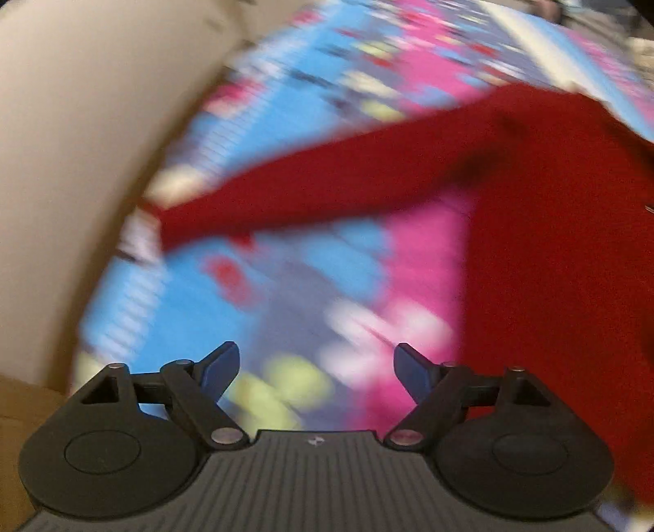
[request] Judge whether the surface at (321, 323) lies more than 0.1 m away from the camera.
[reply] yep
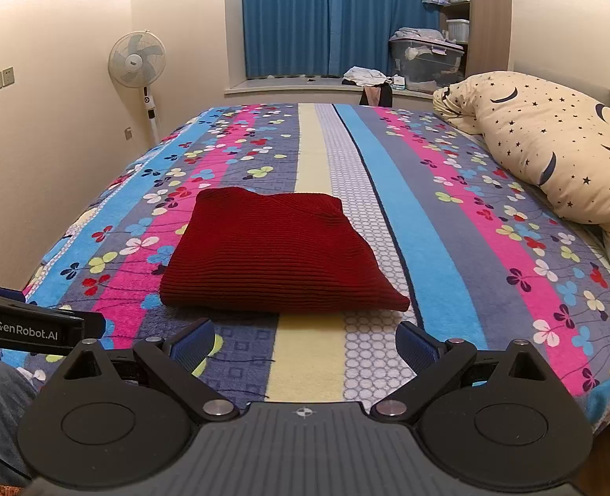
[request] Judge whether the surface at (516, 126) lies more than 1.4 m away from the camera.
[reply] nope
